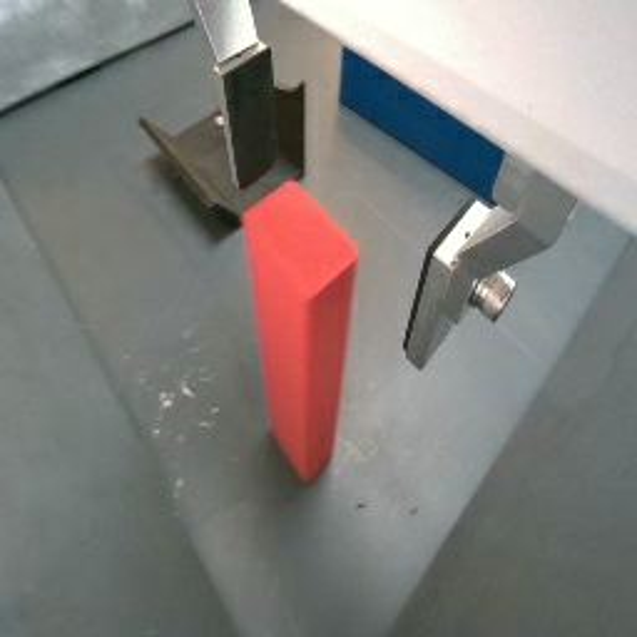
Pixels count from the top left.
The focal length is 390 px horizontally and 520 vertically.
**What is the direct line distance between the spot at column 170, row 120 and the spot at column 371, row 551? I need it in inches. Round it. Format: JSON**
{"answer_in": 15}

**Which is more close to camera, the spot at column 349, row 292 or the spot at column 170, row 120? Format: JSON**
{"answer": "spot at column 349, row 292"}

**Tell me by how much the spot at column 588, row 334 is farther from the camera than the spot at column 95, row 513. I need it in inches. Round it. Format: JSON**
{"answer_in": 3}

**How far back from the lens is the spot at column 486, row 493? I need it in inches. Round it. Format: JSON**
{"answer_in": 9}

**does the spot at column 371, row 551 sit further than 6.3 inches away from the lens
Format: JSON**
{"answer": true}

**What's the distance between the spot at column 95, row 513 and the spot at column 486, row 493? I need it in inches. Round it. Format: JSON**
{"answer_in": 9}

